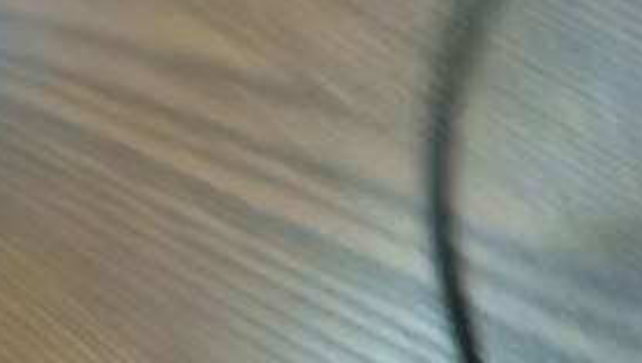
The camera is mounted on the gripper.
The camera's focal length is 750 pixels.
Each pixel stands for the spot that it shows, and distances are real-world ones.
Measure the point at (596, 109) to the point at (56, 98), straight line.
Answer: 17.6 cm
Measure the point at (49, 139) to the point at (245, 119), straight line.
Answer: 8.6 cm
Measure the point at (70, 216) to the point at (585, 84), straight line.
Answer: 18.2 cm
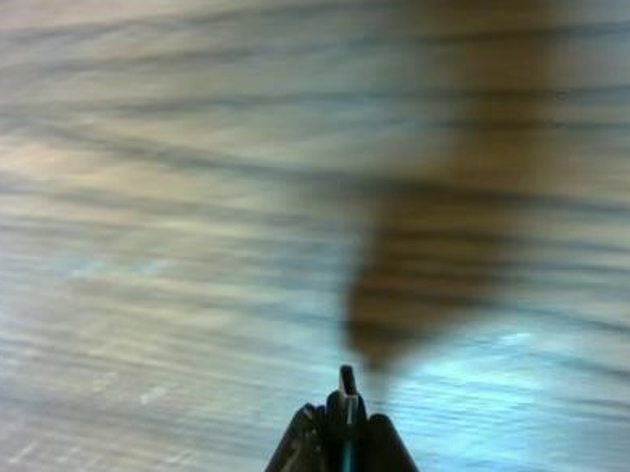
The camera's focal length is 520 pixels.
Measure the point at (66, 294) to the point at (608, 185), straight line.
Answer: 11.3 cm
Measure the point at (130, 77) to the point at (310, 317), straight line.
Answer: 5.6 cm
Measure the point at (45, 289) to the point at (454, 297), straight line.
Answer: 9.1 cm
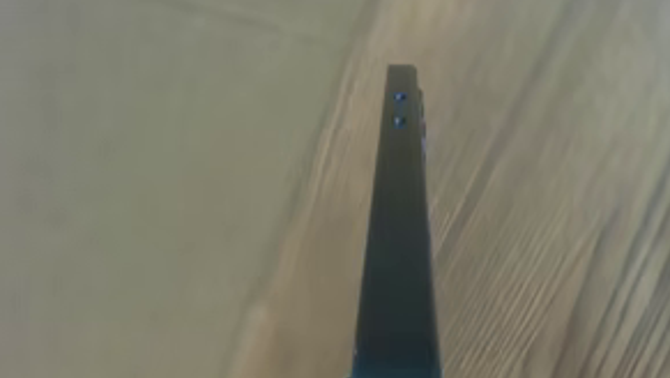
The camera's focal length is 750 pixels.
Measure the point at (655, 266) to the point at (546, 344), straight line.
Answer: 7.8 cm
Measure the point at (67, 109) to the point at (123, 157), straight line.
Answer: 5.0 cm
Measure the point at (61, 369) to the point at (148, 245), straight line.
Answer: 12.1 cm
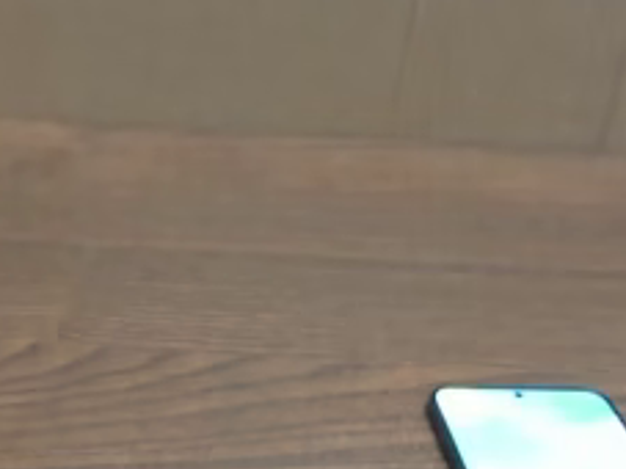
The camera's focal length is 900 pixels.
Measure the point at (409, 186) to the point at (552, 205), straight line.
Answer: 8.5 cm
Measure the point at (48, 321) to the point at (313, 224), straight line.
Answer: 17.4 cm
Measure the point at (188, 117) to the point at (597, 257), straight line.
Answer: 26.6 cm
